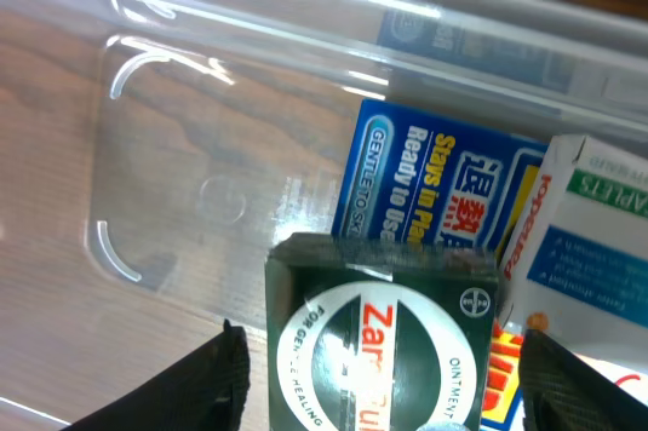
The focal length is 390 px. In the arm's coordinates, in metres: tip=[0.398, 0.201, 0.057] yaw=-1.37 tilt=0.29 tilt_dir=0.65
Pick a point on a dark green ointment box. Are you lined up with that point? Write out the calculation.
Dark green ointment box: at (382, 345)
Where the gripper would land: (387, 345)
Gap right in the picture ≈ -0.001 m
Gap up in the picture ≈ -0.001 m
Picture right, in the arm's axes = (cos(yaw), sin(yaw)) = (cos(-1.37), sin(-1.37)) = (0.199, -0.980)
Picture up, in the arm's axes = (-sin(yaw), cos(yaw)) = (0.980, 0.199)
Move = gap right * picture right + gap up * picture up = -0.001 * (0.199, -0.980) + (-0.001) * (0.980, 0.199) = (-0.001, 0.001) m
Target = tip + move = (0.398, 0.201) + (-0.001, 0.001) = (0.397, 0.202) m
Length of the move = sqrt((-0.001)^2 + 0.001^2) = 0.001 m
Lined up (within 0.02 m)? 0.001 < 0.02, so yes
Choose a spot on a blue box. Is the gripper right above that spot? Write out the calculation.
Blue box: at (423, 182)
Where the gripper would land: (387, 345)
Gap right in the picture ≈ 0.008 m
Gap up in the picture ≈ 0.040 m
Picture right, in the arm's axes = (cos(yaw), sin(yaw)) = (cos(-1.37), sin(-1.37)) = (0.199, -0.980)
Picture up, in the arm's axes = (-sin(yaw), cos(yaw)) = (0.980, 0.199)
Move = gap right * picture right + gap up * picture up = 0.008 * (0.199, -0.980) + 0.040 * (0.980, 0.199) = (0.041, 0.000) m
Target = tip + move = (0.398, 0.201) + (0.041, 0.000) = (0.439, 0.201) m
Length of the move = sqrt(0.041^2 + 0.000^2) = 0.041 m
Lined up (within 0.02 m)? 0.041 >= 0.02, so no
